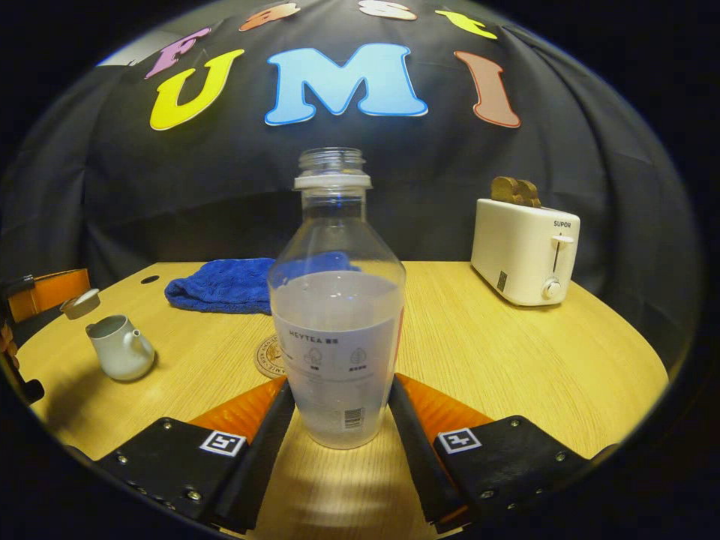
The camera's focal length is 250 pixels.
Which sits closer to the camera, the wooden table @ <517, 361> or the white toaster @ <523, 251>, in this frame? wooden table
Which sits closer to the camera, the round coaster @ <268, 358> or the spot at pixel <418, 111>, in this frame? round coaster @ <268, 358>
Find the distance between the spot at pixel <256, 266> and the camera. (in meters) 0.427
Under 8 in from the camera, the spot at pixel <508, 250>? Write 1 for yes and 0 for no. 0
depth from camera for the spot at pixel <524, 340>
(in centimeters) 22.7
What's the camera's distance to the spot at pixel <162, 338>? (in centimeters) 24.4
